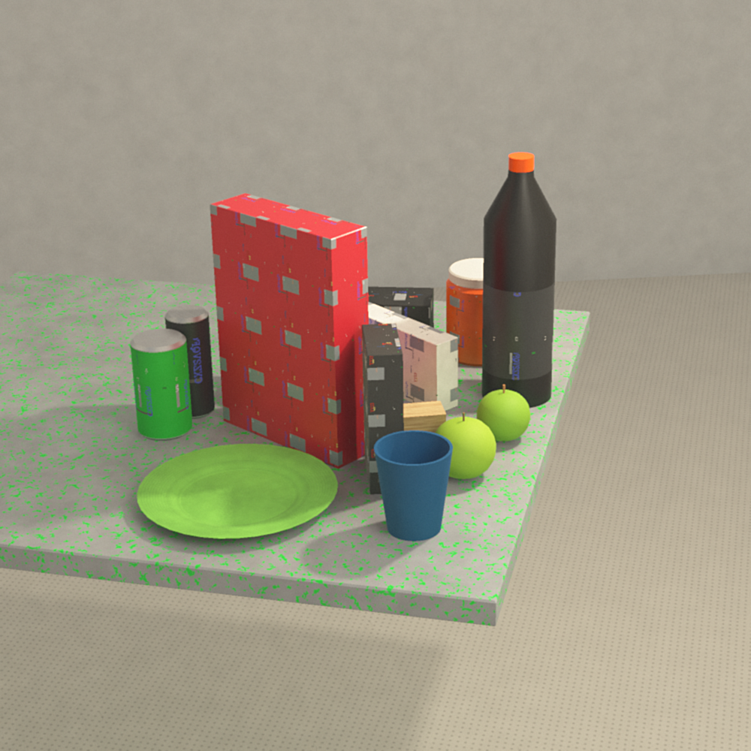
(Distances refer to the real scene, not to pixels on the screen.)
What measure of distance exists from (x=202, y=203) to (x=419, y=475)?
2794 millimetres

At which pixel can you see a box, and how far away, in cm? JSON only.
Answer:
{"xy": [381, 390], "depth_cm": 168.2}

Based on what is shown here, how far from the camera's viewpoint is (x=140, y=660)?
2754 mm

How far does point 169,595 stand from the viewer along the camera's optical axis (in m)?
2.95

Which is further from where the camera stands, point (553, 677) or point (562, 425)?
point (562, 425)

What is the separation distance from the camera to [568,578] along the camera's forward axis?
298.0 cm

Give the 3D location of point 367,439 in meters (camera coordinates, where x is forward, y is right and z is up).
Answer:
(1.733, -0.009, -0.072)

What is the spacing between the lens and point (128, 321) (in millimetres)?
2222

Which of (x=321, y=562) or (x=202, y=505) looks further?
(x=202, y=505)

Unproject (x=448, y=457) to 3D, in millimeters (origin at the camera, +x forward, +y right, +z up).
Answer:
(1608, 76, -85)

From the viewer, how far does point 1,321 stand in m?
2.23

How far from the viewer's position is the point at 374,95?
4.20 m

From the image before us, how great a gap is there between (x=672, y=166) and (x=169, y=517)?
117.03 inches

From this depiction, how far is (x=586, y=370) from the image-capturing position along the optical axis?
388.0 cm

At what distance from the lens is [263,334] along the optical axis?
1.81m

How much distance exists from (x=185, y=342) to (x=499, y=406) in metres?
0.38

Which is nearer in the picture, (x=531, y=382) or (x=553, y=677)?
(x=531, y=382)

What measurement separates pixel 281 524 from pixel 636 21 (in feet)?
9.43
